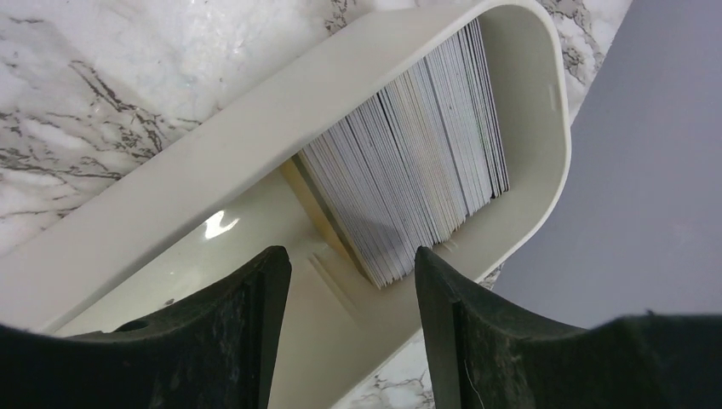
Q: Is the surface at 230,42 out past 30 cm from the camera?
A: No
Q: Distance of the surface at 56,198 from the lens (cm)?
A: Around 14.0 cm.
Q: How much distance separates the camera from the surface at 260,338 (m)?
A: Depth: 0.108 m.
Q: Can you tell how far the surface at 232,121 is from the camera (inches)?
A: 5.4 in.
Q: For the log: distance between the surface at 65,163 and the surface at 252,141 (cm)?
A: approx 8.3 cm
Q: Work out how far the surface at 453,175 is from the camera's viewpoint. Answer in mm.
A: The depth is 163 mm.
